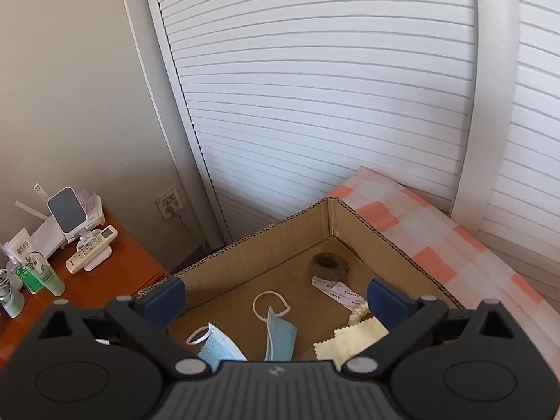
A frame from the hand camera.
length of the brown scrunchie at (326, 266): 4.7cm
viewer distance to the cardboard box at (224, 283): 31.8cm
the brown scrunchie at (326, 266) distance to camera: 32.1cm
